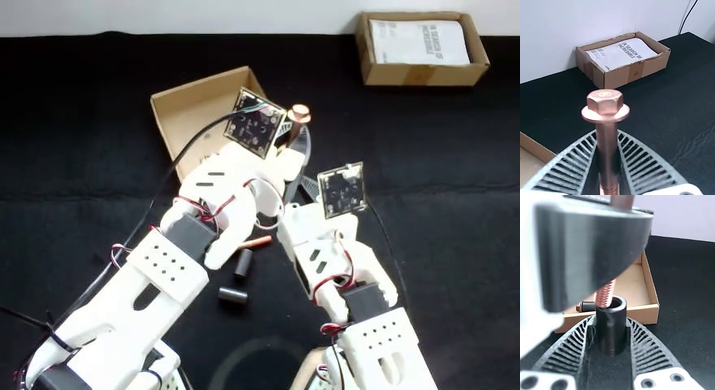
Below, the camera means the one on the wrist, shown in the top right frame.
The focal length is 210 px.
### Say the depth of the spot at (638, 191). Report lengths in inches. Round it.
Close to 3 in.

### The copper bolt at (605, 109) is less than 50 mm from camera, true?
no

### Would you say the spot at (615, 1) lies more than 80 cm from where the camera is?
no

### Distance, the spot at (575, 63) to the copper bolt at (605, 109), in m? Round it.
Roughly 0.54 m in a straight line.

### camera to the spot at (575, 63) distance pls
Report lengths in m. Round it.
The depth is 0.61 m.

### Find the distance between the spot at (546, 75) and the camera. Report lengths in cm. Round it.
The camera is 58 cm from the spot at (546, 75).

